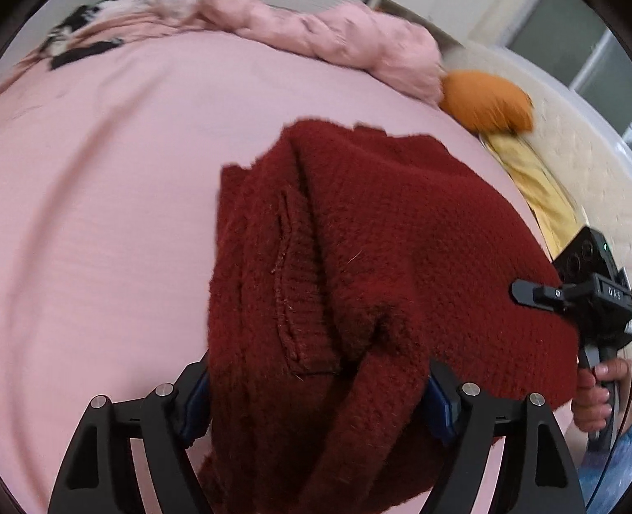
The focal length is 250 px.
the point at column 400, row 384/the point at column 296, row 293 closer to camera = The point at column 400, row 384.
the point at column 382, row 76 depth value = 575 mm.
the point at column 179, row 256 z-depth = 128 mm.
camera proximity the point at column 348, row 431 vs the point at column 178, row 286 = The point at column 348, row 431.
